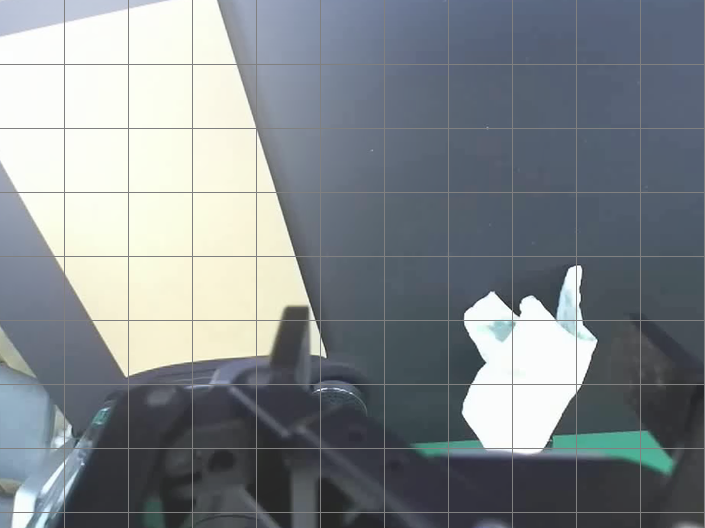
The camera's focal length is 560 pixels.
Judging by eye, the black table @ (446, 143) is 581 mm from the camera.
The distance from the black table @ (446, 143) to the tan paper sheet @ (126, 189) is 364 mm.
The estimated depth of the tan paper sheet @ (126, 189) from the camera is 644 mm.
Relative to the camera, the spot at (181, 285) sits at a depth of 719 mm.
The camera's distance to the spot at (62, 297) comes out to 746 mm.
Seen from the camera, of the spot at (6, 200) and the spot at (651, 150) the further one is the spot at (6, 200).
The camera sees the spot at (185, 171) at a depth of 623 mm.
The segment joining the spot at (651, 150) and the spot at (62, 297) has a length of 727 mm.
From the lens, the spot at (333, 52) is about 539 mm away.
